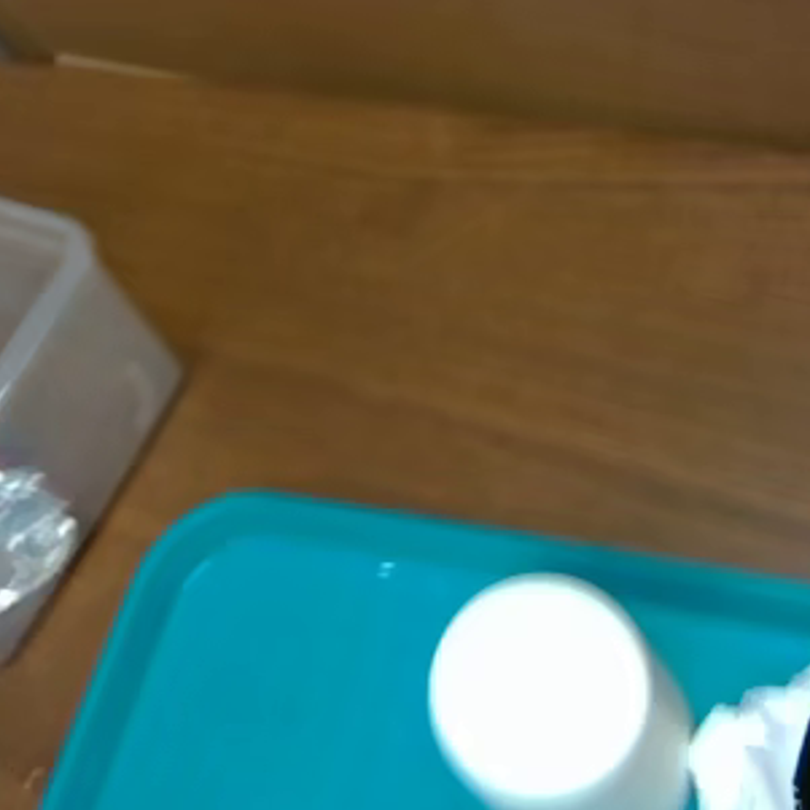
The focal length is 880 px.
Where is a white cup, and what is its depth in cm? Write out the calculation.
Position in the image: (555, 703)
Opposite edges: (484, 798), (642, 640)
Size in pixels = √((642 − 484)² + (798 − 640)²) = 223 px
True size ≈ 5.6 cm
Distance = focal length × true size ÷ size in pixels = 880 × 5.6 ÷ 223 = 22.1 cm
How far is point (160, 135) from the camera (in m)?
0.532
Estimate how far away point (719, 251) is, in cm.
36.3
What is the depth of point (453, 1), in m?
0.389
